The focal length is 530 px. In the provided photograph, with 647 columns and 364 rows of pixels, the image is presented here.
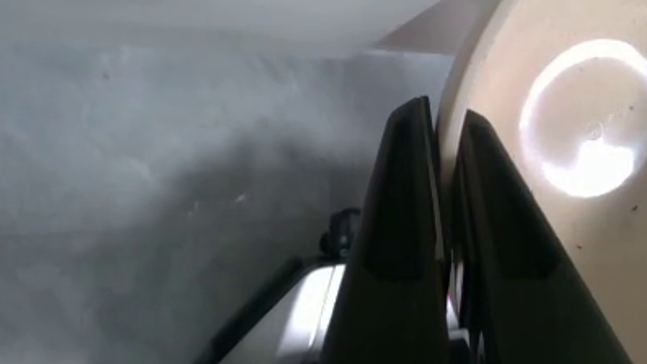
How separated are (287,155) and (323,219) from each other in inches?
4.22

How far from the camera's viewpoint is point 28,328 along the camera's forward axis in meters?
0.709

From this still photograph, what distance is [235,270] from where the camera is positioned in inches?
29.94

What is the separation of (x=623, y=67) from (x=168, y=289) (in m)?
0.687

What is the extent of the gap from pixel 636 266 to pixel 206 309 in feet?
2.205

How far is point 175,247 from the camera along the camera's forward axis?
2.418ft

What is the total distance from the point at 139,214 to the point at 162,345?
0.181 metres

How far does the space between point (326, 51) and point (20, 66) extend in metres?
0.354

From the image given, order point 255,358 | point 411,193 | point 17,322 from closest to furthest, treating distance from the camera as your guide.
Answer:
point 411,193 → point 255,358 → point 17,322

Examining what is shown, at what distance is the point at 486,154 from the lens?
93 millimetres

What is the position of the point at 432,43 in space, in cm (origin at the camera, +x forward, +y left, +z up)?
(70.8, -15.2, 19.2)

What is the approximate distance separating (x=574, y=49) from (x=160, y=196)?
0.646 meters

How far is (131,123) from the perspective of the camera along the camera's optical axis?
27.51 inches

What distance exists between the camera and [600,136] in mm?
154

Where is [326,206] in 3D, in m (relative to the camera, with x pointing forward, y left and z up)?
(0.777, -0.008, -0.034)

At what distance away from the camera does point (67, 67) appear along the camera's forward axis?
66.8 cm

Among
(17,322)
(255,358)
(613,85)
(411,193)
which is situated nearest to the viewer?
(411,193)

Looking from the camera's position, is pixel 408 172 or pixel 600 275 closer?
pixel 408 172

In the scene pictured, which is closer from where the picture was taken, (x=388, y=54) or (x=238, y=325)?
(x=238, y=325)

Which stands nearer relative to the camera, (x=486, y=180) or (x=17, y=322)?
(x=486, y=180)

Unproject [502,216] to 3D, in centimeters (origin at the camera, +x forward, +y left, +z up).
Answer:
(8.3, -2.9, -0.6)

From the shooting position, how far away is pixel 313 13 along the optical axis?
47.1 cm

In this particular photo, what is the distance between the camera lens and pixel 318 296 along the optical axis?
548 mm
